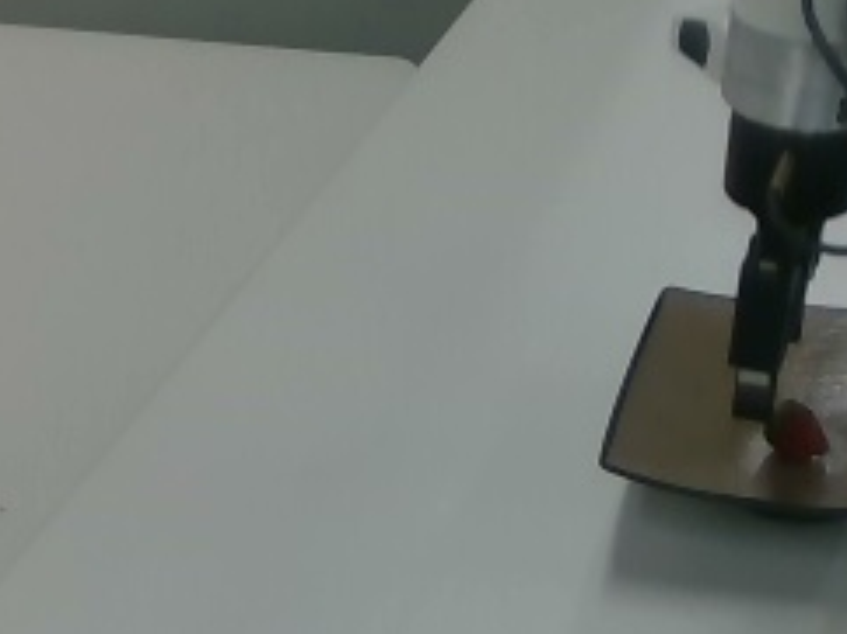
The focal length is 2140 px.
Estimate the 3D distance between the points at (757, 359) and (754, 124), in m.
0.122
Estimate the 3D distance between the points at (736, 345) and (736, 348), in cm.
0.2
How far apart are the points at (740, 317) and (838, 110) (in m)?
0.116
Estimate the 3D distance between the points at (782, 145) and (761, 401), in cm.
14.1
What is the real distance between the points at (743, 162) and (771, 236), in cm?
4.1
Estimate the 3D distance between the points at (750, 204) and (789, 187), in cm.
2.5
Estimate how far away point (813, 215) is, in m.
1.115
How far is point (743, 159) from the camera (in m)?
1.116
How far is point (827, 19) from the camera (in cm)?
104.7
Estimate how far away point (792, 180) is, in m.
1.104
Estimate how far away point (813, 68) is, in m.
1.061
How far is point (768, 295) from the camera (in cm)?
110.9
